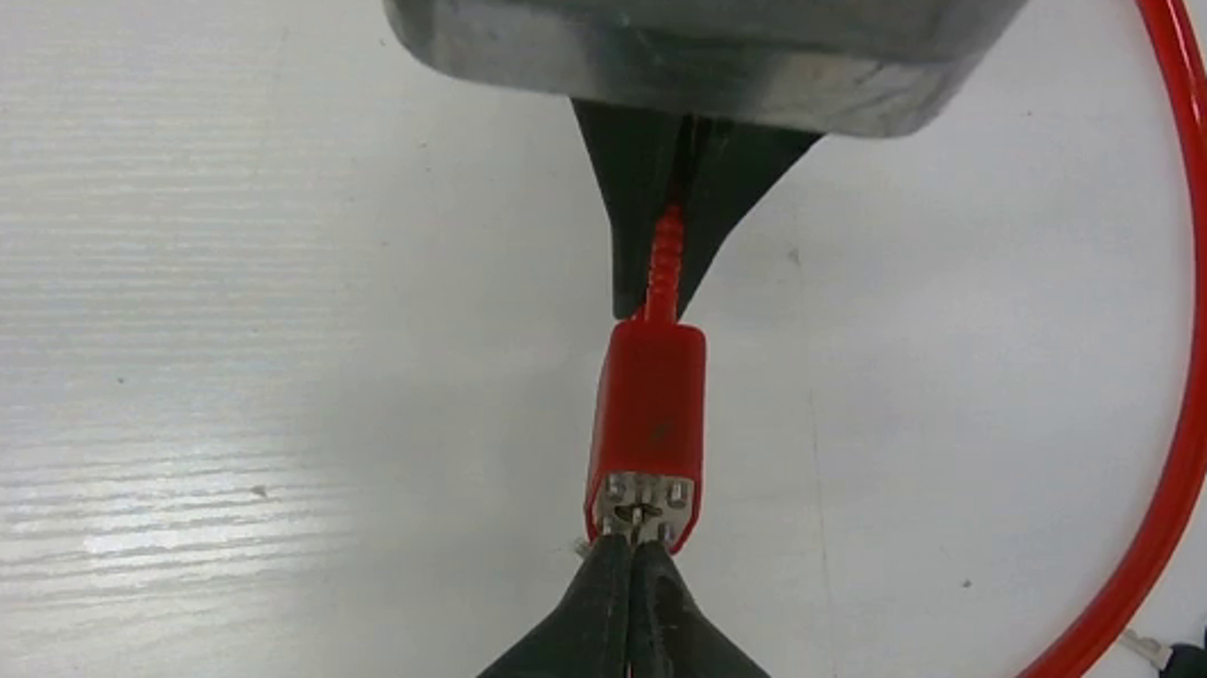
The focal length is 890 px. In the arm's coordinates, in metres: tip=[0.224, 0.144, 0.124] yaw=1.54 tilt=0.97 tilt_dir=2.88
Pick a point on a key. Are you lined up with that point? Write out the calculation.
Key: at (1185, 667)
Going straight down, the gripper lands at: (512, 540)
Offset right in the image ≈ 0.256 m
Offset up in the image ≈ -0.053 m
Image right, in the arm's axes = (cos(yaw), sin(yaw)) = (cos(1.54), sin(1.54)) = (0.031, 1.000)
Image up, in the arm's axes = (-sin(yaw), cos(yaw)) = (-1.000, 0.031)
Move = offset right × image right + offset up × image up = 0.256 × (0.031, 1.000) + (-0.053) × (-1.000, 0.031) = (0.061, 0.254) m
New position = tip + move = (0.224, 0.144) + (0.061, 0.254) = (0.285, 0.398) m
Length of the move = √(0.061² + 0.254²) = 0.261 m
Lined up (within 0.02 m)? 0.261 ≥ 0.02, so no
